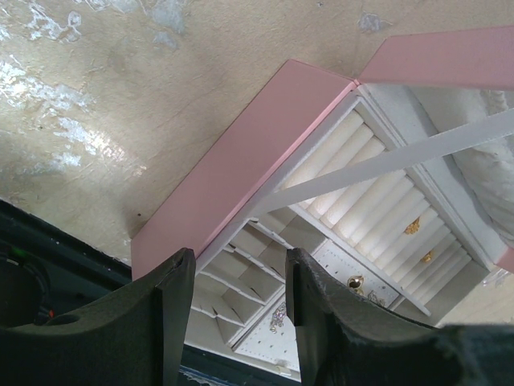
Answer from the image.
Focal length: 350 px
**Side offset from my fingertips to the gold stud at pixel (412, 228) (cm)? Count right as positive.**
+11

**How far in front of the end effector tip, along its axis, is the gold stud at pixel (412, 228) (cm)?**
7

